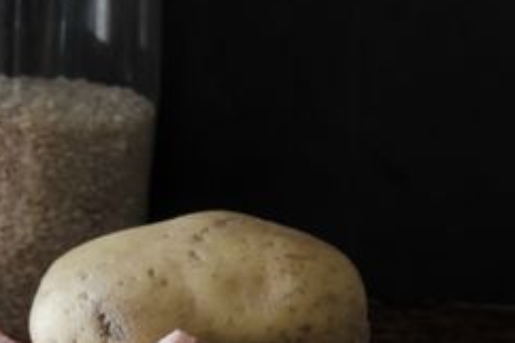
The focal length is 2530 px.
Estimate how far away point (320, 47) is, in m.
1.115
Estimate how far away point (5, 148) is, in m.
0.974
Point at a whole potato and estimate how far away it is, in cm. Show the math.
Position in the image: (205, 301)
Endpoints: (35, 297), (362, 309)
Size in pixels = √((362 − 35)² + (309 − 297)²) = 327 px
Actual size ≈ 11.1 cm
Distance = focal length × actual size ÷ size in pixels = 2530 × 11.1 ÷ 327 = 85.9 cm
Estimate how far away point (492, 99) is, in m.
1.078
